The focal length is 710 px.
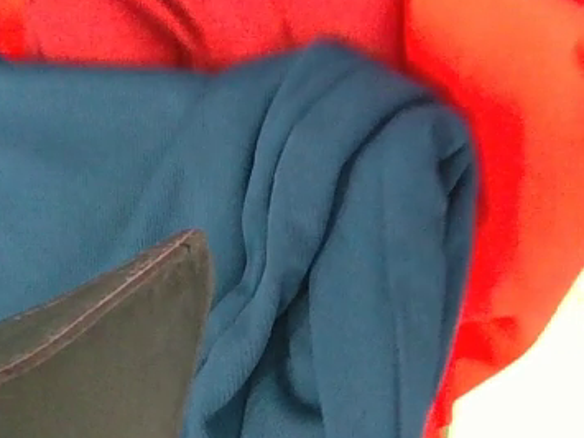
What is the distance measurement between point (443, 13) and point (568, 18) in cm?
4.4

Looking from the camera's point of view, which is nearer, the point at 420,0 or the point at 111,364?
the point at 111,364

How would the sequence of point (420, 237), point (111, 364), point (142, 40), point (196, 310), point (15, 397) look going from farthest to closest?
point (142, 40) > point (420, 237) > point (196, 310) > point (111, 364) > point (15, 397)

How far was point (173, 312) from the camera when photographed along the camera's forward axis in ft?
0.427

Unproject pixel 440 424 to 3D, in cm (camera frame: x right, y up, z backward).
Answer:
(6.6, -9.0, -31.3)

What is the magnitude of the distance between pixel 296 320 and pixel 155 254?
0.119 metres

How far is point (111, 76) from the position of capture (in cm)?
27.5

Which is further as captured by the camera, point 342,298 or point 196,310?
point 342,298

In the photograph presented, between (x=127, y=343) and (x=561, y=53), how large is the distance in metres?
0.175

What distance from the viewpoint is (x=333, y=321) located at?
0.235m

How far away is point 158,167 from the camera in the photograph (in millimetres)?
271

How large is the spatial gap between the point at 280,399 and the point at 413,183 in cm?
8.5

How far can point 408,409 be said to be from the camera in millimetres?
237

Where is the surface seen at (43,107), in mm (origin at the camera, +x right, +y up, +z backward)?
(-92, 42, -279)

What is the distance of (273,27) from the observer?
0.265 metres

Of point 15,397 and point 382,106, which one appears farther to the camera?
point 382,106

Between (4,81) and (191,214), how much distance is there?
90 millimetres

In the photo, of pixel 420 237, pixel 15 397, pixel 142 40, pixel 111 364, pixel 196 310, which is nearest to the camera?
pixel 15 397

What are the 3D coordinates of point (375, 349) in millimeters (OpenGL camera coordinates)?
(28, -42, -233)

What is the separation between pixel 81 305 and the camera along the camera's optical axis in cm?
10.7

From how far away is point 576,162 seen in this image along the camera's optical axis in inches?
9.33

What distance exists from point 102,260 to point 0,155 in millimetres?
57

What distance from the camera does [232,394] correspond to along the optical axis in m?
0.242
